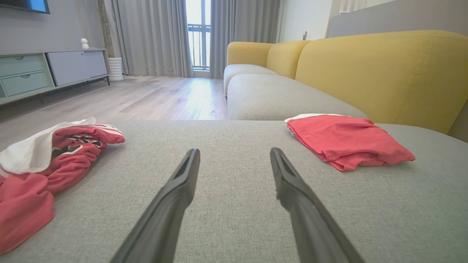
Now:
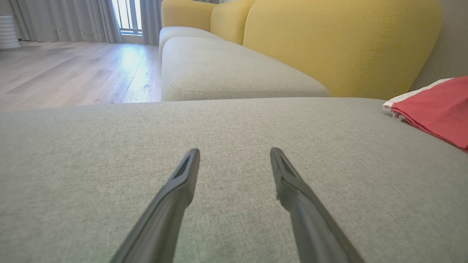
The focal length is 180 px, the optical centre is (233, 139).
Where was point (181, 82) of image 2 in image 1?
[247, 108]
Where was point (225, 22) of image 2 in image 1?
[280, 60]
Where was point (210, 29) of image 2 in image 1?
[266, 65]
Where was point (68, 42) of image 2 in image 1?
[154, 76]
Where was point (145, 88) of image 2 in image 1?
[212, 113]
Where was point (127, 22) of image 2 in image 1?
[198, 60]
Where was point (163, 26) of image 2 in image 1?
[228, 64]
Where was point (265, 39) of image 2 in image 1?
[315, 74]
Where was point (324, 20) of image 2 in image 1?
[366, 60]
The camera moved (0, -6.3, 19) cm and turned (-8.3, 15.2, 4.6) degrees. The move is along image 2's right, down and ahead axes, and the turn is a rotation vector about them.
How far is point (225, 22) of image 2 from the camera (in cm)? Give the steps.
Same point in image 1: (280, 60)
Lens distortion: small
Without the rotation = (280, 60) rotated by (8.3, -15.2, -4.6) degrees = (225, 28)
Shift in y = 28 - 22 = 6 px, too small to triangulate
Depth ≈ 175.0 cm
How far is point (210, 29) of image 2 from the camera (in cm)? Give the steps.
Same point in image 1: (266, 65)
Lens distortion: small
Without the rotation = (266, 65) rotated by (8.3, -15.2, -4.6) degrees = (211, 32)
Shift in y = 32 - 29 = 3 px, too small to triangulate
Depth ≈ 234.3 cm
